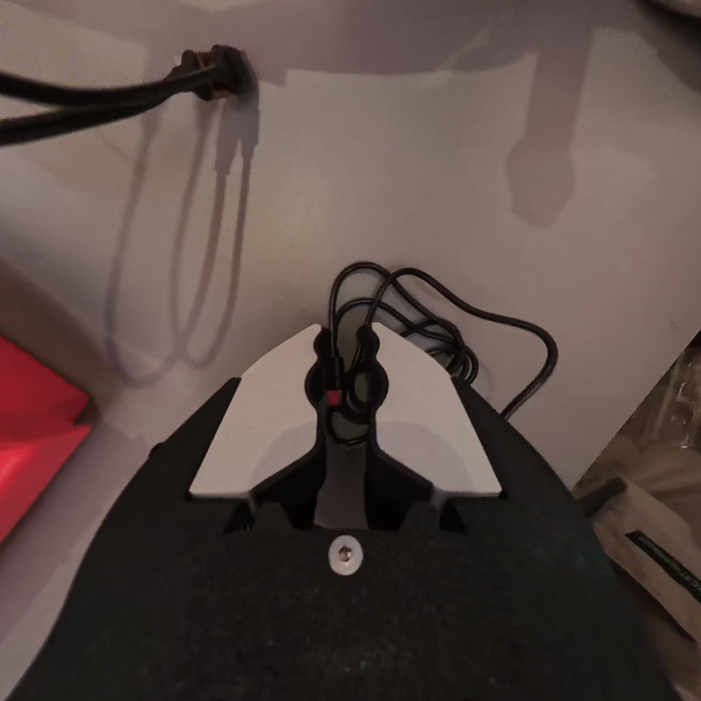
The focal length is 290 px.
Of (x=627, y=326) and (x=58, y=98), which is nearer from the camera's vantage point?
(x=58, y=98)

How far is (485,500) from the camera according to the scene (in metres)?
0.061

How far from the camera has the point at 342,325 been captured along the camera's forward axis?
0.484 feet

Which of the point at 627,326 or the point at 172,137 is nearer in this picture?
the point at 172,137

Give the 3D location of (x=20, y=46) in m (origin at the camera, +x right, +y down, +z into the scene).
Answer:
(-0.146, -0.135, 0.130)

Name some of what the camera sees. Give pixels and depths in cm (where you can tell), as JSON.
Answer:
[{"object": "thin black cable", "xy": [494, 318]}, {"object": "white table", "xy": [379, 171], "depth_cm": 14.5}]

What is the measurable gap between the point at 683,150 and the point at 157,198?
0.271 metres

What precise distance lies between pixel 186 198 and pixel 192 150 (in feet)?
0.074

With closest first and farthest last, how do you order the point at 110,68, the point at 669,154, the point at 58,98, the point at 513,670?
the point at 513,670
the point at 58,98
the point at 110,68
the point at 669,154

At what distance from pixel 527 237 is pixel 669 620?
0.199m

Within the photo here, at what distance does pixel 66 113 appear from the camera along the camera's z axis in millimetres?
69

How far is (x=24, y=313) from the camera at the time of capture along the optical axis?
13.5 cm

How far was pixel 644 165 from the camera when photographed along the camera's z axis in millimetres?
155

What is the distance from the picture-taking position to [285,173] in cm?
14.2

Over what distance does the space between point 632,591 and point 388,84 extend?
29.3 cm

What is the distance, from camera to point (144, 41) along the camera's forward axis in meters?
0.134

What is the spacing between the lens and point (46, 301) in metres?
0.136

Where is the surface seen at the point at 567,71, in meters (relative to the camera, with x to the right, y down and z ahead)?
(0.111, -0.143, 0.150)
